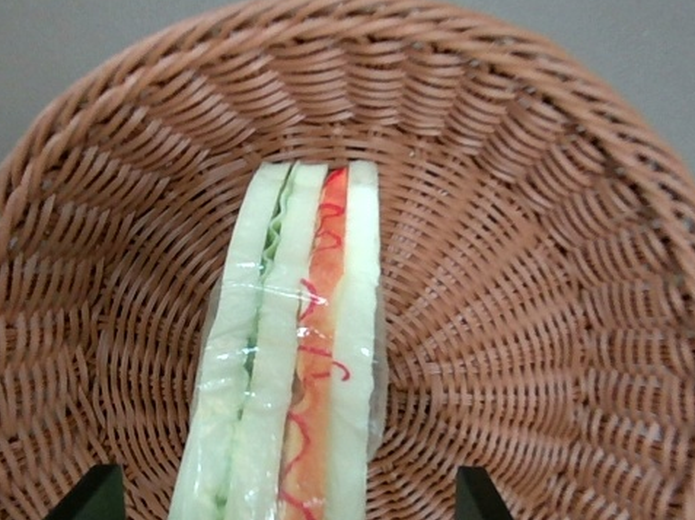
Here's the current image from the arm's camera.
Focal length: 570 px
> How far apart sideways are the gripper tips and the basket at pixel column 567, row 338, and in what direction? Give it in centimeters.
11.3 to the right
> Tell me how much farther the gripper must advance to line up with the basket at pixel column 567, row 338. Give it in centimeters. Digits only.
8.5
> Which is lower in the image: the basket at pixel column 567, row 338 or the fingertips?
the fingertips
